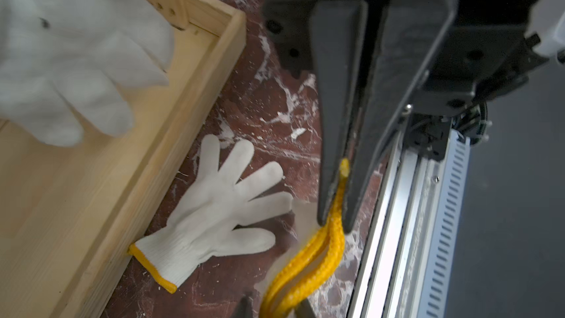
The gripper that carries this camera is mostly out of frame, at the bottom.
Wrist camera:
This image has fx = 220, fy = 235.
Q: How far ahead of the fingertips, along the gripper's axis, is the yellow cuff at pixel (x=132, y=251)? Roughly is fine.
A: 13 centimeters forward.
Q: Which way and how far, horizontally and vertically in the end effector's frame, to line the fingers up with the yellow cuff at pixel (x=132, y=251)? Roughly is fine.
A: Go 16 centimeters to the left and 10 centimeters down.
